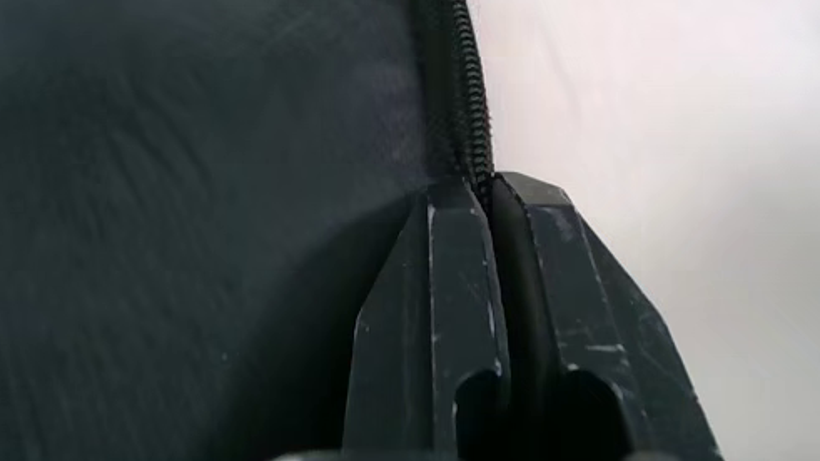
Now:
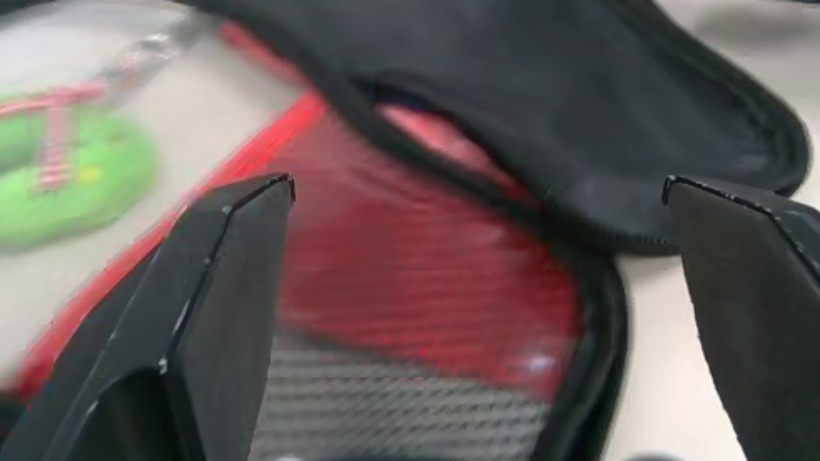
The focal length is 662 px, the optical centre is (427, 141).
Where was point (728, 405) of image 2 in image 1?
on the gripper
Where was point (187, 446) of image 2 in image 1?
on the gripper
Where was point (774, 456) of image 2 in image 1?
on the gripper
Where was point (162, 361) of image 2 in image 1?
on the gripper
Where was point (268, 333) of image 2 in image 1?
on the gripper
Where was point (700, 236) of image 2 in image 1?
on the gripper
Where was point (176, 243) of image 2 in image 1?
on the gripper
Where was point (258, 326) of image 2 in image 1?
on the gripper
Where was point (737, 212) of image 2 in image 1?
on the gripper
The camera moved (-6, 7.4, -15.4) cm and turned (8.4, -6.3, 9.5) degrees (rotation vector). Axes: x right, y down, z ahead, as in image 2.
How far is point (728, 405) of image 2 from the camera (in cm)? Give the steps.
Same point in image 1: it moves with the camera, so can't triangulate
Depth ≈ 8.3 cm
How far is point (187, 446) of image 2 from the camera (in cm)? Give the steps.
Same point in image 1: it moves with the camera, so can't triangulate
Depth ≈ 6.2 cm
